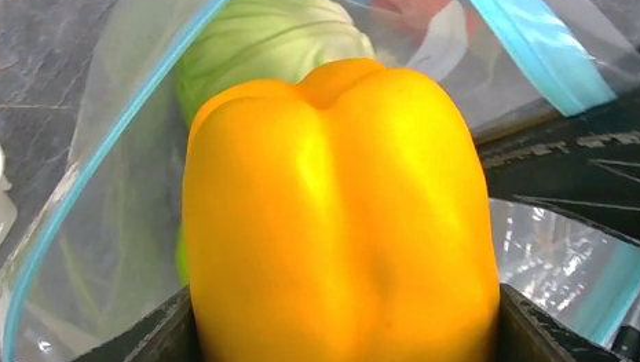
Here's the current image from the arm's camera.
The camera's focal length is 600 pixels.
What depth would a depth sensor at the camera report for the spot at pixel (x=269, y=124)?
10.8 centimeters
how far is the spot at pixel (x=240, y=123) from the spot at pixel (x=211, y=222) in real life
1.9 centimeters
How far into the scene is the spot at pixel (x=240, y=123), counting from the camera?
10.9 centimeters
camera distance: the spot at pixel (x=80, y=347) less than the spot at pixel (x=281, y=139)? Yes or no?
No
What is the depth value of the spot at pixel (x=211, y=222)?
11.1 centimeters
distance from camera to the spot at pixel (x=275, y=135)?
10.8 centimeters
